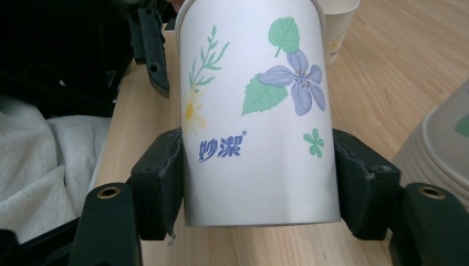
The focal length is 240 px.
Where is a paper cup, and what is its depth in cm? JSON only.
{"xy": [261, 180], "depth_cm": 7.2}
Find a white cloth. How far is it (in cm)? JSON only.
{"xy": [51, 149], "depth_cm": 28.1}
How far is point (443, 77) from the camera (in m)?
0.303
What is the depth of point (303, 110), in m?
0.079
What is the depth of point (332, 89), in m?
0.307
